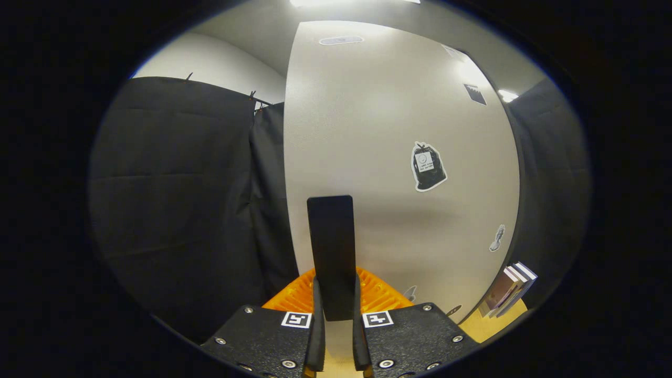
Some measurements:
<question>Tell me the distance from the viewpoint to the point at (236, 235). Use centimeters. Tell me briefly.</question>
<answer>Roughly 85.4cm from the viewpoint.</answer>
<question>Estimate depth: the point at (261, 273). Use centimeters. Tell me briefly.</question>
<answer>Estimated at 92.5cm.</answer>
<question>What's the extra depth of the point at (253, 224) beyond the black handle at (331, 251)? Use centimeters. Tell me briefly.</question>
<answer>83.0cm, approximately.</answer>
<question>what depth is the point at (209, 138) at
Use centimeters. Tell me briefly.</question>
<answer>It's 73.2cm away.</answer>
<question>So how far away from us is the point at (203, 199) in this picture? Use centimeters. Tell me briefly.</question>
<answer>I'd say 71.9cm.</answer>
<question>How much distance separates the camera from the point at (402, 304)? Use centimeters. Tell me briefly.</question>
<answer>I'd say 7.7cm.</answer>
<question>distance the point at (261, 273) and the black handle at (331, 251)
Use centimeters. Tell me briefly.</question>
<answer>Estimated: 109.1cm.</answer>
